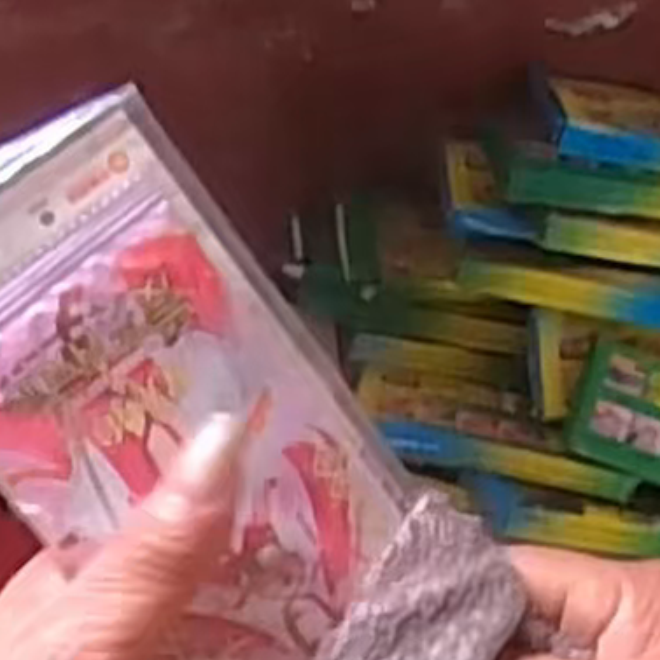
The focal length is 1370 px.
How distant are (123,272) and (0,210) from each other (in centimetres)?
2.9

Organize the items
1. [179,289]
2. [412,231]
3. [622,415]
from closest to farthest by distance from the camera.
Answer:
[179,289]
[622,415]
[412,231]

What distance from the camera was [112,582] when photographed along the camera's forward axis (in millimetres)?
277

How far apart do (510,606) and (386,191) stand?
0.69 metres

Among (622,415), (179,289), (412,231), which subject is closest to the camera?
(179,289)

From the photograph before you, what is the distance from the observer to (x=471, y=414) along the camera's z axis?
884mm

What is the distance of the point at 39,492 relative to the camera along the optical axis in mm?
293

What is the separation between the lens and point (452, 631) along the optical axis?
290mm

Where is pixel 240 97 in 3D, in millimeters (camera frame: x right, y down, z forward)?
(-58, -151, 905)

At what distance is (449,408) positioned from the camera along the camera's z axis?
887 mm

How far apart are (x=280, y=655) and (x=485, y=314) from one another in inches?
25.02

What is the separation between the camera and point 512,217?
867mm

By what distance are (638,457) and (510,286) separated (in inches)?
5.29

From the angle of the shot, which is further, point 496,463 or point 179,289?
point 496,463

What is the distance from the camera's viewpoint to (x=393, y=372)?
908 millimetres

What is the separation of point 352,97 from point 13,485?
653 millimetres

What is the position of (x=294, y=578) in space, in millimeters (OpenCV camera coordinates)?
(-8, 56, 305)

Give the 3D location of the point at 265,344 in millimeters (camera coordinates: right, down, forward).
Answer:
(-14, 3, 304)

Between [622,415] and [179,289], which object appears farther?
[622,415]

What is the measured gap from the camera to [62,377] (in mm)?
295

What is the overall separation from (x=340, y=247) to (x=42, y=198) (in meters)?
0.65

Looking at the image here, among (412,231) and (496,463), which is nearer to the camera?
(496,463)

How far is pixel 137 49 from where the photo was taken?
0.86 metres
